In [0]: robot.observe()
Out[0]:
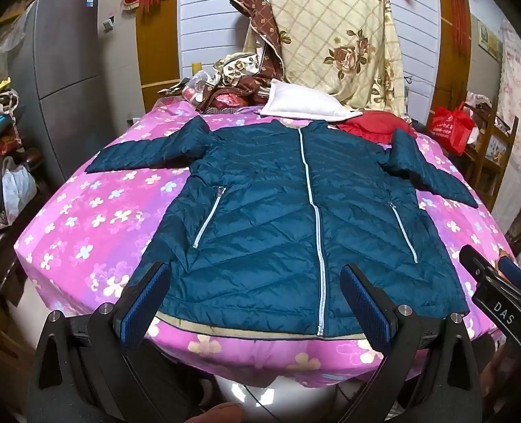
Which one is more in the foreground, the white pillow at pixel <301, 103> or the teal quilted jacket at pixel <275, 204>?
The teal quilted jacket

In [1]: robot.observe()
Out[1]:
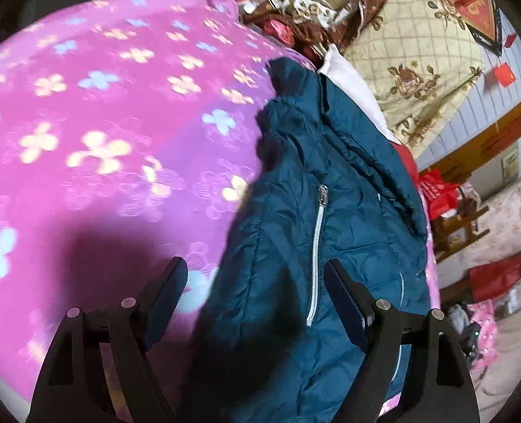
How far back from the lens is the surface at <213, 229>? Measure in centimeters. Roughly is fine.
15 centimeters

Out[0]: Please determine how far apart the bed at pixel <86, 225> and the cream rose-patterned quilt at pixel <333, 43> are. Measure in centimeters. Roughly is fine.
128 centimeters

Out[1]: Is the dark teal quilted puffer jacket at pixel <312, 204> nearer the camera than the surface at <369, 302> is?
No

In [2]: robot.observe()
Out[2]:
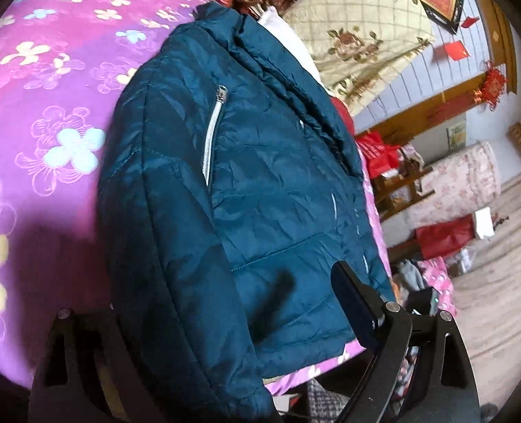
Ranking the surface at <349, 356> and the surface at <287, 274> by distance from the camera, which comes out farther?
The surface at <349, 356>

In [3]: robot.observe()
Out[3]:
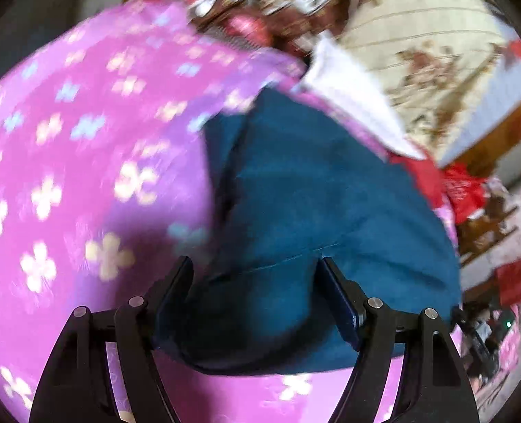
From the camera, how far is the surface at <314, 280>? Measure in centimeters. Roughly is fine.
10 centimeters

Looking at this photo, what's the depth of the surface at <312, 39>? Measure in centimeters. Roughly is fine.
49 centimeters

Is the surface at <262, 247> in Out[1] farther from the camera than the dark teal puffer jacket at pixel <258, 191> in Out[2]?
No

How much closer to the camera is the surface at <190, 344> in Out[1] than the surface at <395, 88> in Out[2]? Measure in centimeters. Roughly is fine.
97 centimeters

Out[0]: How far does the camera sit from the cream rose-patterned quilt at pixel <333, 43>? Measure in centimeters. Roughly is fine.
81 centimeters

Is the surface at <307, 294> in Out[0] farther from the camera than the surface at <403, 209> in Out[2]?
No

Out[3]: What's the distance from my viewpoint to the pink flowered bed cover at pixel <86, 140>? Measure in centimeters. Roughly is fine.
16 centimeters

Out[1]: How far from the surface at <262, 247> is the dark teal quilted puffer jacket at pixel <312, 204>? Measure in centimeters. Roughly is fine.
8 centimeters

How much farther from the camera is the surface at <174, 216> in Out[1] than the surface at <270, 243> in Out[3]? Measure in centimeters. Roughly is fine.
3 centimeters

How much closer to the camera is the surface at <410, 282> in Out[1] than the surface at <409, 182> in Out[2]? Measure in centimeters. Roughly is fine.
93 centimeters

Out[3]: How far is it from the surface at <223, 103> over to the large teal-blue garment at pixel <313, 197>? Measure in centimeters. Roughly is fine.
22 centimeters

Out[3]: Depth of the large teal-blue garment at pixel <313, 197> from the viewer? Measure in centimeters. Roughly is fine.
13 centimeters

